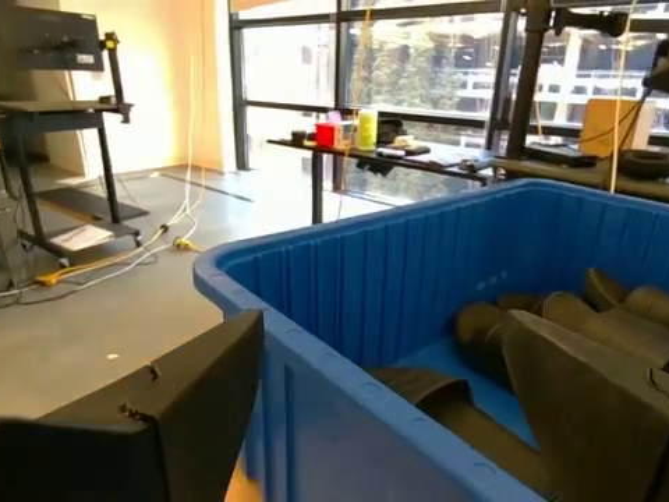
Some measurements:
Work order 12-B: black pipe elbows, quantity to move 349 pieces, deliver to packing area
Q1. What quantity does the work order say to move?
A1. The work order says to move 349 pieces.

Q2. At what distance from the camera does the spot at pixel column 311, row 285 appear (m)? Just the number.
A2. 0.43

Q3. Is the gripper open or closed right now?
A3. The gripper is open, with a wide gap between its two dark fingers.

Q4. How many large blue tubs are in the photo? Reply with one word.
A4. One

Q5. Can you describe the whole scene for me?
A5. A gripper with two dark fingers is held over the edge of a large blue tub that has several dark, rounded, tube-like parts inside. Behind it is a bright room with tall windows, a table holding assorted items, and a wheeled stand with a screen on the left. Cables run across the grey floor.

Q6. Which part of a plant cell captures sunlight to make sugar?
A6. The chloroplast captures sunlight to make sugar.

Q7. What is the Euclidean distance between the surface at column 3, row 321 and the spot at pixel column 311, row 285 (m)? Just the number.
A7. 2.56

